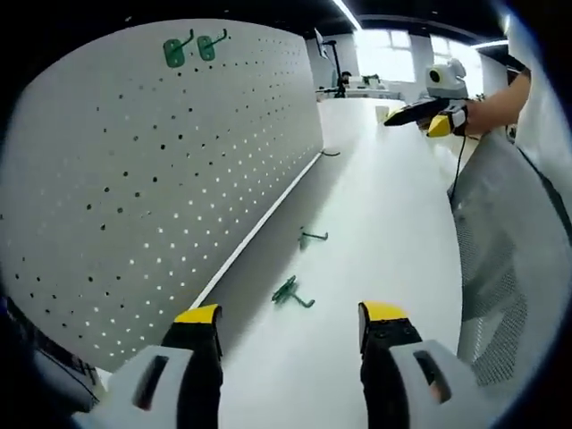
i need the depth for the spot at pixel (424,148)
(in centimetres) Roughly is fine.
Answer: 48 cm, roughly.
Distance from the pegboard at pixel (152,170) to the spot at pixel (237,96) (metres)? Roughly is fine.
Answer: Estimated: 0.16 m.
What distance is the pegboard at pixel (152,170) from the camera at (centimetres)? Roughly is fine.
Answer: About 16 cm from the camera.
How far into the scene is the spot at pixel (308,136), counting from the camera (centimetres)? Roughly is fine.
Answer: The camera is 46 cm from the spot at pixel (308,136).
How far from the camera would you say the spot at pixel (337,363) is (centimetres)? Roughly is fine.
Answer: I'd estimate 15 cm.
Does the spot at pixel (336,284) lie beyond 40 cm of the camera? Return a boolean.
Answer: False
